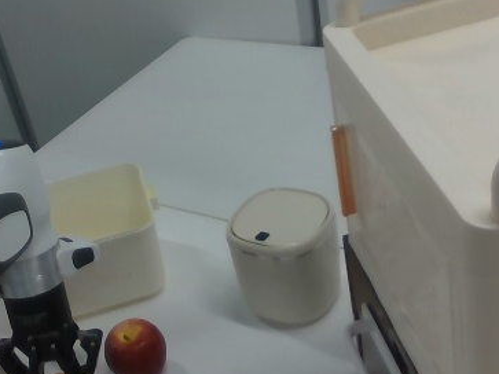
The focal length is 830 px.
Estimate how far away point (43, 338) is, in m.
1.018
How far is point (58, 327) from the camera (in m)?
0.994
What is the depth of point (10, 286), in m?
0.958
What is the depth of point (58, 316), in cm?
99.2
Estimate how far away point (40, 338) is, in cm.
101.8
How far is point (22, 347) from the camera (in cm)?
102.6
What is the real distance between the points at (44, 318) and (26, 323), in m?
0.022
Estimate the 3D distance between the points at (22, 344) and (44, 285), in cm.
10.5
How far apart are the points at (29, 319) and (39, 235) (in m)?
0.104
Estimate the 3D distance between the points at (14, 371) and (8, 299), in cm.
10.7
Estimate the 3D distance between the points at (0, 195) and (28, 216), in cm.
5.1
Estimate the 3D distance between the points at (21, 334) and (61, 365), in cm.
6.8
